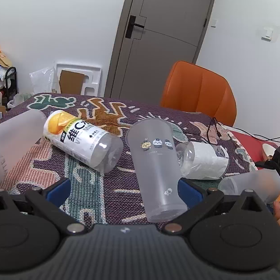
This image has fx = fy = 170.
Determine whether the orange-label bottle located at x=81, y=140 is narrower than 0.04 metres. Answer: no
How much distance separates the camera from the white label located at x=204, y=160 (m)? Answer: 0.261 metres
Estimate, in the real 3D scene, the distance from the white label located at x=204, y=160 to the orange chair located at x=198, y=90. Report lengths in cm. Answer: 63.2 centimetres
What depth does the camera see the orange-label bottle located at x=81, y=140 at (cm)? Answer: 23.5 centimetres
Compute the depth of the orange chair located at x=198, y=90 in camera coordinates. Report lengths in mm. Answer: 770 millimetres
